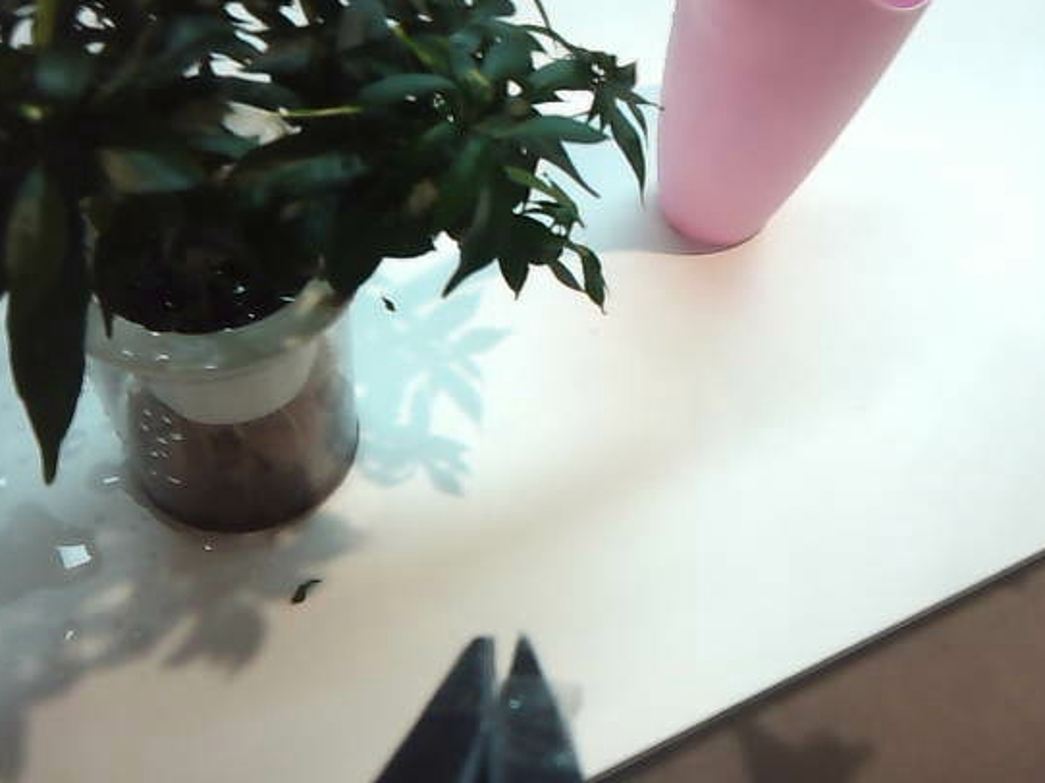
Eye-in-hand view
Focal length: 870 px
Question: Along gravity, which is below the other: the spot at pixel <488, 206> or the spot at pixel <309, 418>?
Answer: spot at pixel <309, 418>

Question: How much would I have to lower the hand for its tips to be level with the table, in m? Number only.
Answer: 0.298

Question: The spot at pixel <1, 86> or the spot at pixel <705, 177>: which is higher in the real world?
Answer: spot at pixel <1, 86>

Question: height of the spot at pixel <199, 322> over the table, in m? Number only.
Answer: 0.137

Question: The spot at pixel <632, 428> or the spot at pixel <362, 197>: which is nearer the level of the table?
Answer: spot at pixel <632, 428>

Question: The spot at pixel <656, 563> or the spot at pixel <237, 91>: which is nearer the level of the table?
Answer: spot at pixel <656, 563>

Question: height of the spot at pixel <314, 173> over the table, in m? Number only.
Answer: 0.279

